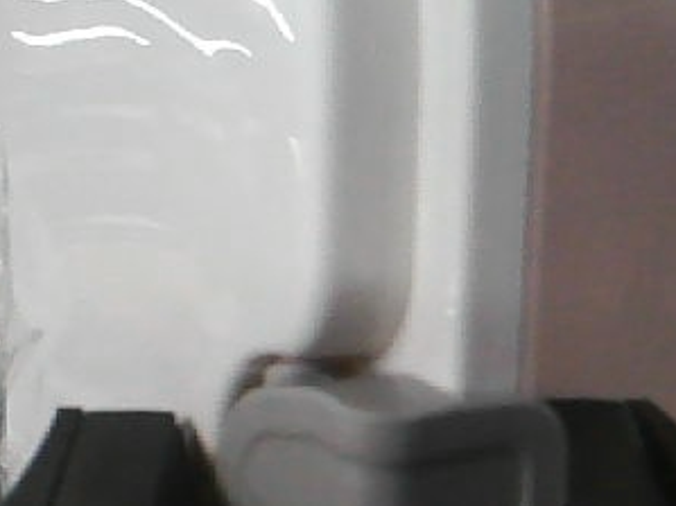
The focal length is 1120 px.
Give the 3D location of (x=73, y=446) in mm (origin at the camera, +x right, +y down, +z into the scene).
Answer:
(-23, 17, 99)

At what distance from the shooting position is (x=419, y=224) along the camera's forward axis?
4.65 inches

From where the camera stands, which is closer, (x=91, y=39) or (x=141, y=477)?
(x=141, y=477)

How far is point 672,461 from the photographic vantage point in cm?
9.7

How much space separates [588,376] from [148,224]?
0.058m

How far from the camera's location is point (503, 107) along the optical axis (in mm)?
116

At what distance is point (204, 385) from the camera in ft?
0.363

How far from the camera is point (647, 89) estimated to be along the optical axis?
13.6 cm

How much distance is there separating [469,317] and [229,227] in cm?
2.8

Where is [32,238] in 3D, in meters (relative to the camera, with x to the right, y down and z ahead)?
(-0.041, -0.002, 0.152)

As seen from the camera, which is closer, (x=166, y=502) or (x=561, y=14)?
(x=166, y=502)

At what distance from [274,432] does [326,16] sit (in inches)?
1.68

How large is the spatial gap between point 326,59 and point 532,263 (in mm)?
30

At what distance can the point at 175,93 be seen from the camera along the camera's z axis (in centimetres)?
11.2

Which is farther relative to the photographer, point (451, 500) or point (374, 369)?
point (374, 369)

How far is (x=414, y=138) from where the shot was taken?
11.7 cm

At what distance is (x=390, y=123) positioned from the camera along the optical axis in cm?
11.6

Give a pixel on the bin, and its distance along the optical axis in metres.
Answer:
(184, 55), 0.110 metres
